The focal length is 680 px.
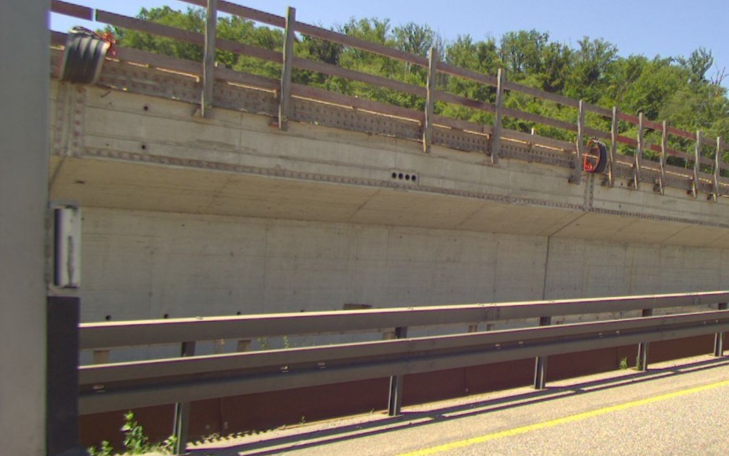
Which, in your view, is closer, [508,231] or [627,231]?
[508,231]

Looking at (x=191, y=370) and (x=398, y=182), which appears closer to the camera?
(x=191, y=370)

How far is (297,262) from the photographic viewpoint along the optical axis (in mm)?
11564

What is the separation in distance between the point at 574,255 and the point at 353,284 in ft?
20.2

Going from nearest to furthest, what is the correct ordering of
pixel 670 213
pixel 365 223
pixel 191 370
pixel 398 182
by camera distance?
pixel 191 370 < pixel 398 182 < pixel 365 223 < pixel 670 213

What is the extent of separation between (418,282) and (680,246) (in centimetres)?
948

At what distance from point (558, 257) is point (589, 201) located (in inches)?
62.7

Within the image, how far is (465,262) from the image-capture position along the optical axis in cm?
1367

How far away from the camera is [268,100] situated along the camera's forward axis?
10128mm

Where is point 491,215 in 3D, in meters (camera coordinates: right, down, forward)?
(2.51, -0.23, 13.35)

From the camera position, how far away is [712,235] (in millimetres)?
18331

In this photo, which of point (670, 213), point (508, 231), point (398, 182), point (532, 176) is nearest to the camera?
point (398, 182)

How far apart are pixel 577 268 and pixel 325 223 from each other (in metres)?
6.93

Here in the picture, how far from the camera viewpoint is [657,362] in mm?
9613

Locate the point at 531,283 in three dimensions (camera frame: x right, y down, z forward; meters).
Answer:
(3.68, 1.17, 14.74)

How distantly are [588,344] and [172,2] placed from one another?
6855mm

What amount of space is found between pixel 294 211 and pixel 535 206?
5.01 metres

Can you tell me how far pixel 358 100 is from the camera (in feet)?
35.5

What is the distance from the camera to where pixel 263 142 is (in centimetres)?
1006

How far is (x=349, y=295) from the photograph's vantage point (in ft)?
39.8

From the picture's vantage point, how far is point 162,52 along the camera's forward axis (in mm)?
1499

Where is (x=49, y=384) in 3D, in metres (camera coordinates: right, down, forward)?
(-3.51, 1.70, 8.18)

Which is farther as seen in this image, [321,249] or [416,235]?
[416,235]
